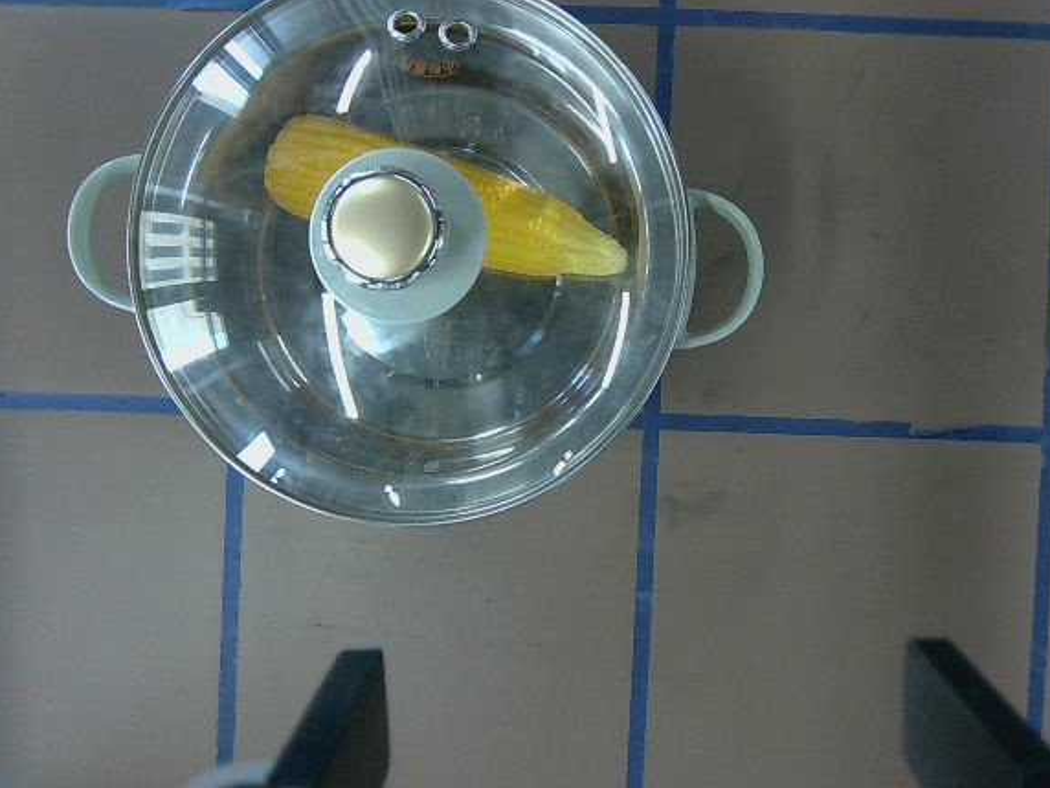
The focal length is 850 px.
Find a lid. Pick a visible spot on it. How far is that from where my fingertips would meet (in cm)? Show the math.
Where the fingertips would meet: pixel (639, 660), depth ≈ 16.0 cm
Lid: pixel (380, 228), depth ≈ 30.5 cm
Ahead = object depth − fingertip depth = 30.5 − 16.0 = 14.5 cm
Right of the fingertips ≈ -8.3 cm
Down from the fingertips ≈ -10.1 cm
Straight-line distance = √(ahead² + right² + down²) = √(14.5² + (-8.3)² + (-10.1)²) = 19.5 cm
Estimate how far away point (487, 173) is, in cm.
42.0
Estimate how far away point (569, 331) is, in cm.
46.0
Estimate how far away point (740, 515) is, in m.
0.50
